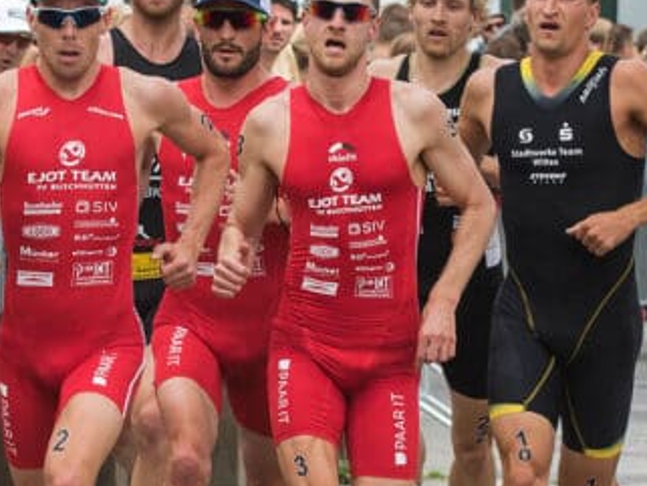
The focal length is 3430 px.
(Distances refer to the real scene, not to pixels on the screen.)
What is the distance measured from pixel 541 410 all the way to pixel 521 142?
79 cm

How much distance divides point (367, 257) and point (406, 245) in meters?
0.14

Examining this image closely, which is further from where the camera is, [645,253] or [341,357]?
[645,253]

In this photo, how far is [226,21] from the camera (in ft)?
33.9

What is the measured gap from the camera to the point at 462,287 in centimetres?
945

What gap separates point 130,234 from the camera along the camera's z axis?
30.6 ft

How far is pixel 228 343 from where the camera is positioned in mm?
10089

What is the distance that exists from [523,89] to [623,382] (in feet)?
2.98

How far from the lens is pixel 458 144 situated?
956 cm

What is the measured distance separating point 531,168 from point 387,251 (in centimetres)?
71

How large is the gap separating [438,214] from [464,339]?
0.41 m

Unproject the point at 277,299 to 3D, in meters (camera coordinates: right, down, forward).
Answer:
(-0.14, 0.17, 10.15)

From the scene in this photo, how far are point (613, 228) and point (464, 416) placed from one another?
57.9 inches

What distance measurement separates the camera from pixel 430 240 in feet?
36.0

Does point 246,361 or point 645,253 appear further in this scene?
point 645,253

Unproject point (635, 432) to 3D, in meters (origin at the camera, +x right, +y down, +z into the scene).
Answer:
(1.73, 1.05, 18.96)

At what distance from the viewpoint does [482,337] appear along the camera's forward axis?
11029mm

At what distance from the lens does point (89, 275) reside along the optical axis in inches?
362

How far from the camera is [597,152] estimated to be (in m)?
9.94

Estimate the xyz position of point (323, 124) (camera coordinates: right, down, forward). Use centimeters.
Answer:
(0, -33, 943)
